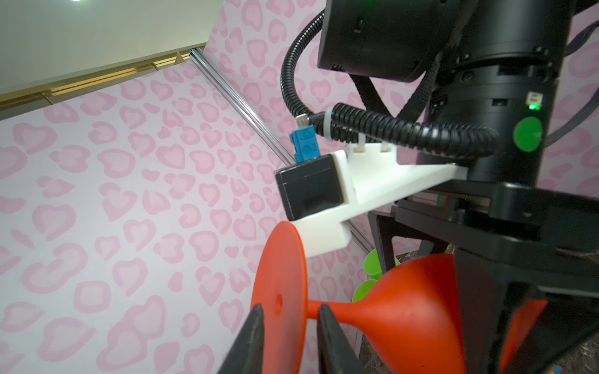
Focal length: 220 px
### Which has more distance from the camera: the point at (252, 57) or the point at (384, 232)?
point at (252, 57)

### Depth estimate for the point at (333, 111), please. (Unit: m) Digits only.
0.117

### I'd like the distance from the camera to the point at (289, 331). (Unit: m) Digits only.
0.086

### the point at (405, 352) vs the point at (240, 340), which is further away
point at (405, 352)

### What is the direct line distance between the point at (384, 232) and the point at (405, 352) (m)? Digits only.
0.079

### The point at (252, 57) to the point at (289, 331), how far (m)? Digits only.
0.755

